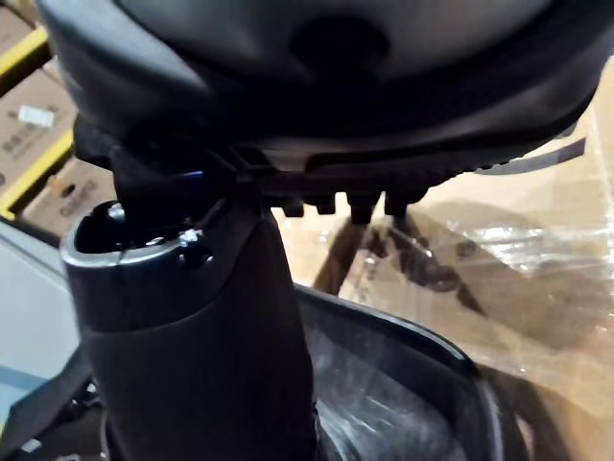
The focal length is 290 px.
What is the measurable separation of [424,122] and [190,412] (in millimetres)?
76

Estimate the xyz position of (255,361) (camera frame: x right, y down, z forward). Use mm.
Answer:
(-13, 29, 66)

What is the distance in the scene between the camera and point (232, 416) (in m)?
0.06

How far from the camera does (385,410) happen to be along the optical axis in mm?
137

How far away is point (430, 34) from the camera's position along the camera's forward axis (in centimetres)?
4.5

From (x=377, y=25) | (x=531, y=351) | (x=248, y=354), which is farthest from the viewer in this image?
(x=531, y=351)

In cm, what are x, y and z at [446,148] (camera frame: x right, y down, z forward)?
(2.9, -1.9, 6.3)

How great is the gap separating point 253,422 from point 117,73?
0.252ft

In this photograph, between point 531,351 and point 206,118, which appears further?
point 531,351

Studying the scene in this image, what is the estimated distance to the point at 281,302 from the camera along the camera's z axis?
75 millimetres

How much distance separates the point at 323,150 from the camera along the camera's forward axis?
0.06 m

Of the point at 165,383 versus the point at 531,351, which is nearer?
the point at 165,383

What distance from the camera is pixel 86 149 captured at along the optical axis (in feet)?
0.21

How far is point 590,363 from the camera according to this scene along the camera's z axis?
4.28 inches

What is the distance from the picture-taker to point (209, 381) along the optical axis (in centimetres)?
5.9

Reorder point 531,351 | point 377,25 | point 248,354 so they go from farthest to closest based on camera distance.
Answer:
point 531,351, point 248,354, point 377,25

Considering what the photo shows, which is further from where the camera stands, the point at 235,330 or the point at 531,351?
the point at 531,351

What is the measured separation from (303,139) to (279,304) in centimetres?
4.1

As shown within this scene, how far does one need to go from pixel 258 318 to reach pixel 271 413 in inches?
1.03

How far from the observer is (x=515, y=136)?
0.06 metres

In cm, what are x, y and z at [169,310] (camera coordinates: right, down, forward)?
(-2.7, 1.4, 5.3)

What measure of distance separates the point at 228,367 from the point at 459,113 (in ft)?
0.22

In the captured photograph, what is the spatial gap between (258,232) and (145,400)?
1.61 inches
